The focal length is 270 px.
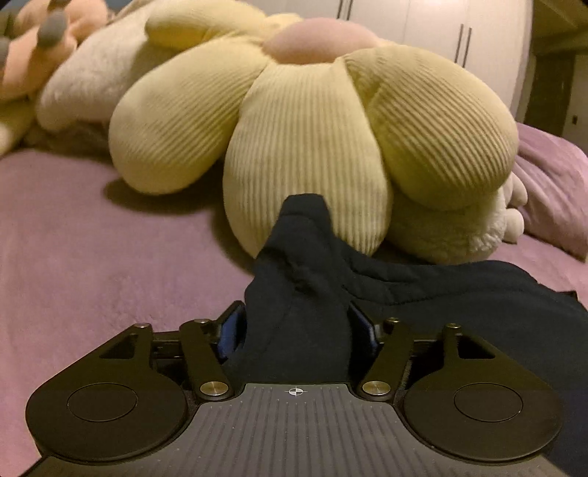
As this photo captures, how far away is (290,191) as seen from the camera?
20.0 centimetres

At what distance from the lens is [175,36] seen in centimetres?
24.6

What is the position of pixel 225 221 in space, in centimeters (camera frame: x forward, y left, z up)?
(27.7, 7.1, 2.3)

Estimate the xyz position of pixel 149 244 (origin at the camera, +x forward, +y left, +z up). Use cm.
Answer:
(22.3, 13.0, -0.1)

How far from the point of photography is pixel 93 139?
0.38 metres

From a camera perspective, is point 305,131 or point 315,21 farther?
point 315,21

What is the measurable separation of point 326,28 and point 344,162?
0.19m

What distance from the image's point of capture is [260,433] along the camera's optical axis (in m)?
0.05

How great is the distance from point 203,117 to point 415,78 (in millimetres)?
192

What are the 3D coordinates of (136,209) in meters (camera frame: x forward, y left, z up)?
(0.265, 0.172, 0.037)

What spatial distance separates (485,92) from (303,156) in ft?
0.59

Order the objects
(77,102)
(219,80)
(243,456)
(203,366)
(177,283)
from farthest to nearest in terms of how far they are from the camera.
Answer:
(77,102) > (219,80) > (177,283) > (203,366) > (243,456)

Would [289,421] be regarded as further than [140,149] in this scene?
No

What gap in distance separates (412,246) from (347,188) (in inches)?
3.59

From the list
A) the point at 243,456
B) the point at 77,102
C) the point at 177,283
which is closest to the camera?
the point at 243,456

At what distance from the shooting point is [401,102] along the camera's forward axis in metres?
0.19

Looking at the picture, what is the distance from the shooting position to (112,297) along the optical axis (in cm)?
16.5

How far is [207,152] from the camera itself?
0.24 metres

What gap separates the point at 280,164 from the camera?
0.20 metres

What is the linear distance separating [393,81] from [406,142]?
0.190 feet

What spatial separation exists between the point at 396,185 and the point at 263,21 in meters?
0.28

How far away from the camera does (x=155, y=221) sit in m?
0.25
